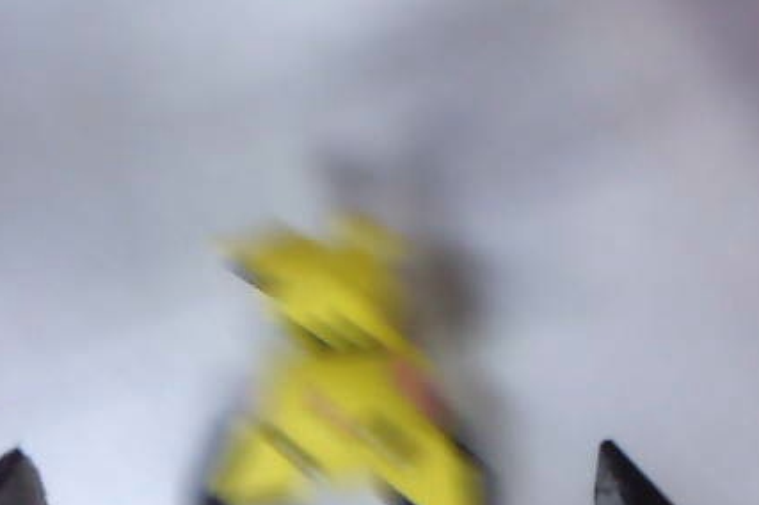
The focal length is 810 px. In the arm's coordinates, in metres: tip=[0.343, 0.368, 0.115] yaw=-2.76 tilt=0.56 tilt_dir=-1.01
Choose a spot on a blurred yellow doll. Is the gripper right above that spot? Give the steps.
Blurred yellow doll: at (352, 399)
Going straight down, the gripper lands at: (388, 334)
Error right in the picture ≈ -0.006 m
Error up in the picture ≈ -0.012 m
Picture right, in the arm's axes = (cos(yaw), sin(yaw)) = (cos(-2.76), sin(-2.76)) = (-0.928, -0.372)
Picture up, in the arm's axes = (-sin(yaw), cos(yaw)) = (0.372, -0.928)
Move = error right × picture right + error up × picture up = -0.006 × (-0.928, -0.372) + (-0.012) × (0.372, -0.928) = (0.001, 0.013) m
Goal = tip + move = (0.343, 0.368) + (0.001, 0.013) = (0.344, 0.381) m
Distance to move = √(0.001² + 0.013²) = 0.013 m
Lined up (within 0.02 m)? 0.013 < 0.02, so yes
